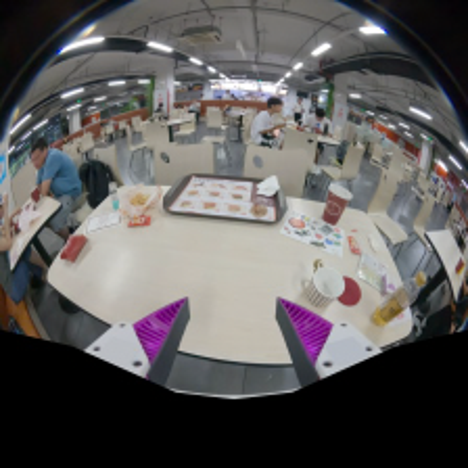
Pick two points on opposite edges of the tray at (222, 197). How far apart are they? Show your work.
True size ≈ 42.0 cm
Edge pixels: (168, 191), (285, 203)
Size in pixels = sqrt((285 - 168)^2 + (203 - 191)^2) = 118 px
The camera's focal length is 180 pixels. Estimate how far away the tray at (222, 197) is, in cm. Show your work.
Distance from the camera = focal length * true size / size in pixels = 180 * 42.0 / 118 = 64.1 cm
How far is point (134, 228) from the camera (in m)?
0.519
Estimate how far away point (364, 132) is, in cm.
440.3
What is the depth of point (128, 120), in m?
4.827
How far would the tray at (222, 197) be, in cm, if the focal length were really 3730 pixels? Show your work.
Distance from the camera = focal length * true size / size in pixels = 3730 * 42.0 / 118 = 1327.6 cm
